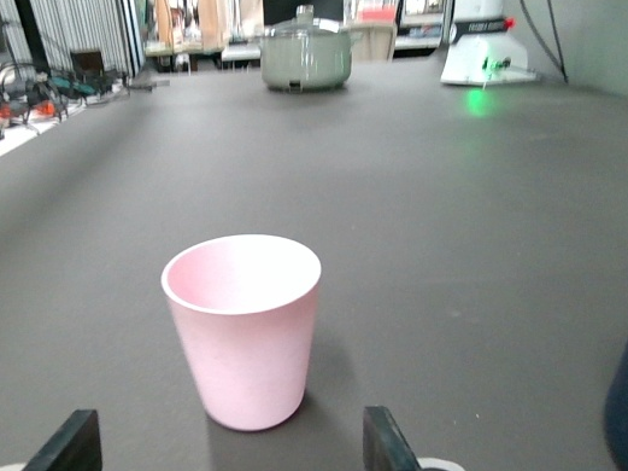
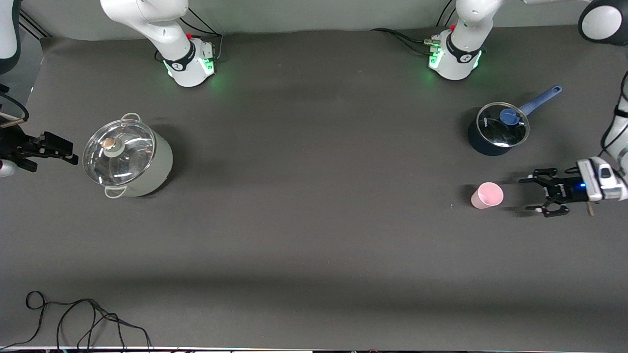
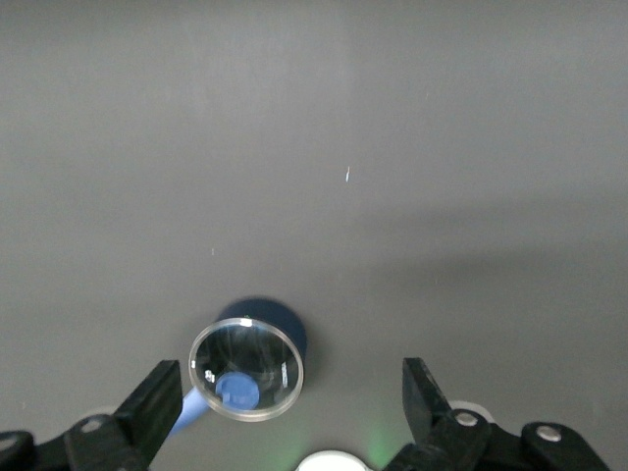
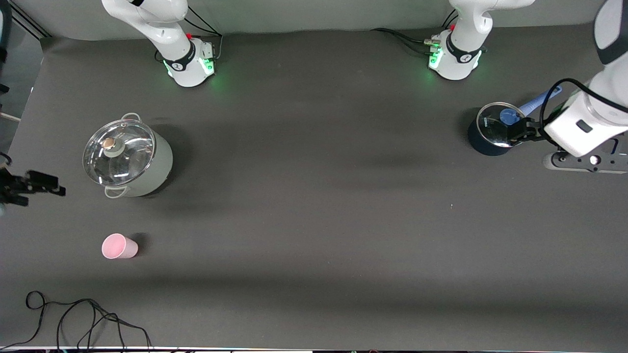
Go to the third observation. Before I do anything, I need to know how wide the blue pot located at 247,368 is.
16.9 cm.
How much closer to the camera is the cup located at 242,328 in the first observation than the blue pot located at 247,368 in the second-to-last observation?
35.0 cm.
